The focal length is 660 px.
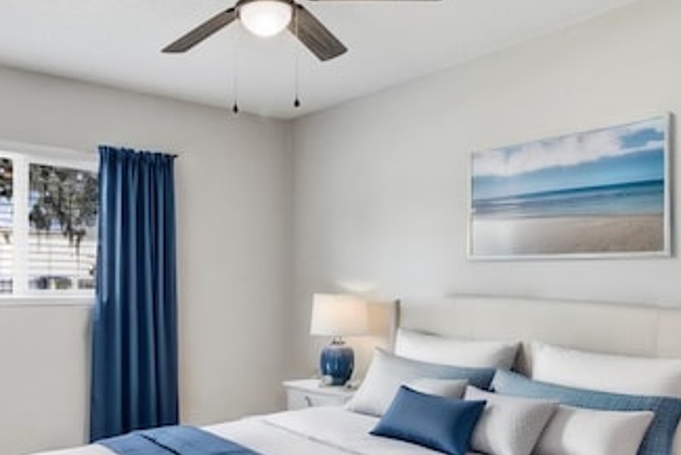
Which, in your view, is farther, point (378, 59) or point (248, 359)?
point (248, 359)

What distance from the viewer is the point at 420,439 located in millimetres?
2842

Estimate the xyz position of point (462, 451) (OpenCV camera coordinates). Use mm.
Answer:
(489, 928, 2732)

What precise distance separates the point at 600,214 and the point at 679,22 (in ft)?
2.89

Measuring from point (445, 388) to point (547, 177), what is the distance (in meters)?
1.29

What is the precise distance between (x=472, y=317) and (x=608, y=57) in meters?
1.44

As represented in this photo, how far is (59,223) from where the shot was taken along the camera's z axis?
13.6ft

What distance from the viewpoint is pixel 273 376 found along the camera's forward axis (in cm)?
504

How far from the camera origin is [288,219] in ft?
17.2

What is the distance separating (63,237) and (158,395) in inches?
48.0

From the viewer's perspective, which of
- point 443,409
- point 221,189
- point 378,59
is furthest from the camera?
point 221,189

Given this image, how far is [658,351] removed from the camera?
3.10 metres

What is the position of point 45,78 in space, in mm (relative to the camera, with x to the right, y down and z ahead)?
(-1844, -922, 4015)

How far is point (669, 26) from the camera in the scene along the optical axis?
331 centimetres

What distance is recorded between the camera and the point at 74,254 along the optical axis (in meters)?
4.16

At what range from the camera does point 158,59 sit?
3.83m

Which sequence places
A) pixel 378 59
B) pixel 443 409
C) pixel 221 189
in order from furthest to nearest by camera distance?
pixel 221 189
pixel 378 59
pixel 443 409

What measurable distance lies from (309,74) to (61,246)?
192 centimetres

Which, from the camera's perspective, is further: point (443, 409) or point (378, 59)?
point (378, 59)

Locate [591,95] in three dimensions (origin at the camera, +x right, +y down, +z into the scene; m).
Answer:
(1.20, -0.62, 3.56)

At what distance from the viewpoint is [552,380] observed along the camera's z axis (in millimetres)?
3163

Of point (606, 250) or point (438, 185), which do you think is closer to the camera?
point (606, 250)

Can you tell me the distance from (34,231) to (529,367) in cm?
302
